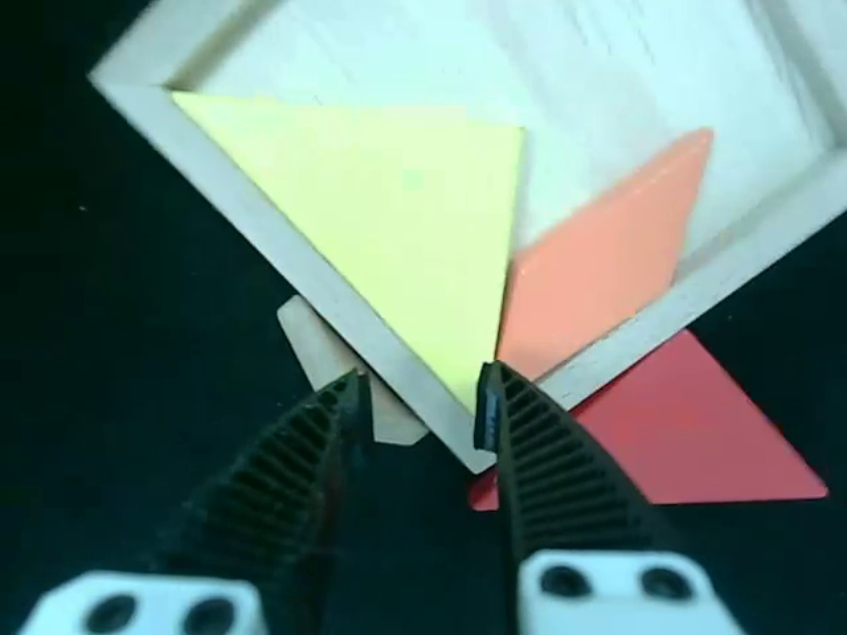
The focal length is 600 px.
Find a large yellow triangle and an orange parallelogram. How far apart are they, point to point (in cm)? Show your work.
Large yellow triangle: pixel (397, 212), depth ≈ 13.1 cm
Orange parallelogram: pixel (604, 259), depth ≈ 13.7 cm
Gap in the image plane ≈ 4.8 cm
Depth gap = 13.7 − 13.1 = 0.6 cm
Straight-line distance = √(gap in the image plane² + depth gap²) = √(4.8² + 0.6²) = 4.8 cm
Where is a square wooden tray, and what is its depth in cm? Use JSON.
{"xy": [246, 197], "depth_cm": 12.7}
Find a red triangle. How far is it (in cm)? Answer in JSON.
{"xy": [676, 437], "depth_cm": 15.2}
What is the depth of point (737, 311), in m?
0.150
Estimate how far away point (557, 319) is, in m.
0.141
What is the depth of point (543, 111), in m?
0.131
